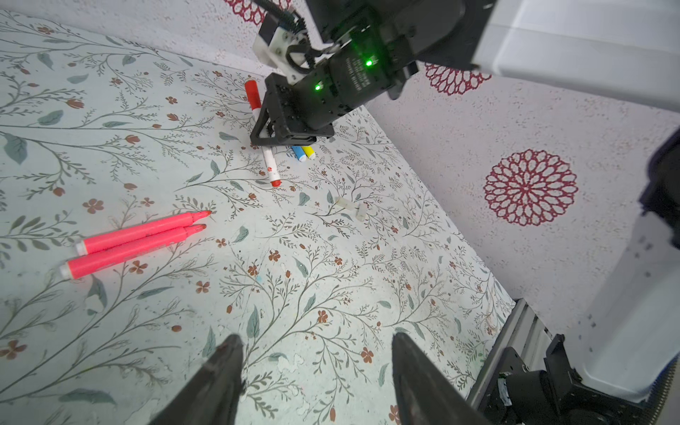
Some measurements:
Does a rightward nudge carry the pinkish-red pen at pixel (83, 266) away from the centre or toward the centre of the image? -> Toward the centre.
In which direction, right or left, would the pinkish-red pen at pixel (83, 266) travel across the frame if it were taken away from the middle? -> Left.
